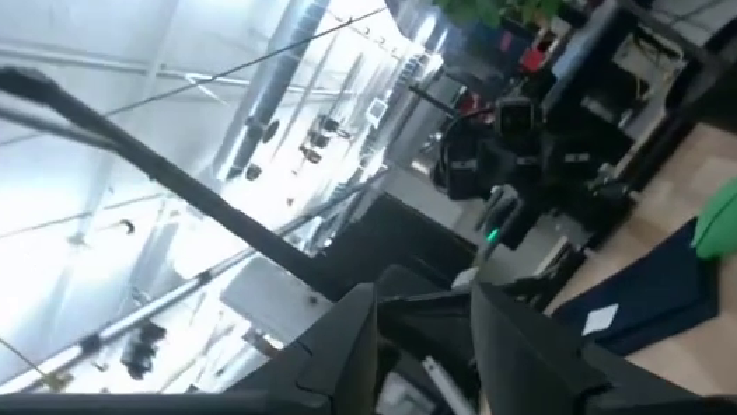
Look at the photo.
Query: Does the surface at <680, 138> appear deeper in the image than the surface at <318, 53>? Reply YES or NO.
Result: NO
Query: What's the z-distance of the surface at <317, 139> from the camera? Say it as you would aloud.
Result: four hundred forty-six centimetres
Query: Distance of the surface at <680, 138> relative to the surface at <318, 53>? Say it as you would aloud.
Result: three hundred ninety-eight centimetres
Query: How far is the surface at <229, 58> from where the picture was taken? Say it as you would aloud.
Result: three hundred sixty-one centimetres
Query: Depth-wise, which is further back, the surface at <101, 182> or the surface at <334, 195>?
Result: the surface at <334, 195>
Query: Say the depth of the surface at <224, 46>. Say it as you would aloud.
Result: three hundred forty-nine centimetres
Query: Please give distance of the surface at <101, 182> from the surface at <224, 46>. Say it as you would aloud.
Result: one hundred thirty-three centimetres
